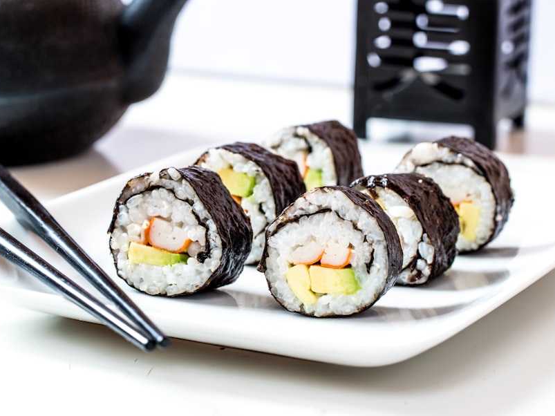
For my lab report, what is the width of the sushi roll at [179, 233]?
A) 43mm
B) 29mm
A)
